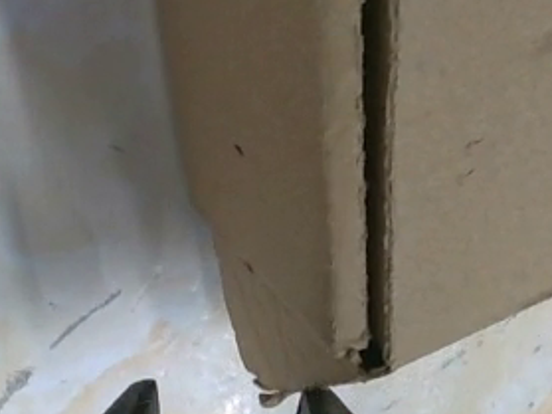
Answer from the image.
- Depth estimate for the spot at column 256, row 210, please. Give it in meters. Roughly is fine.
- approx. 0.12 m
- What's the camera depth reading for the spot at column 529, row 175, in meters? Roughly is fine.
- approx. 0.10 m
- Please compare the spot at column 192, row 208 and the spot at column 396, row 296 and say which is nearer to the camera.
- the spot at column 396, row 296
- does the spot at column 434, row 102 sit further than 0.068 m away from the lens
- yes
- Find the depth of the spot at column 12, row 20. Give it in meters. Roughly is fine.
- approx. 0.13 m
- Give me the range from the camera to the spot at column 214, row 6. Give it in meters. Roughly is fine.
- approx. 0.11 m
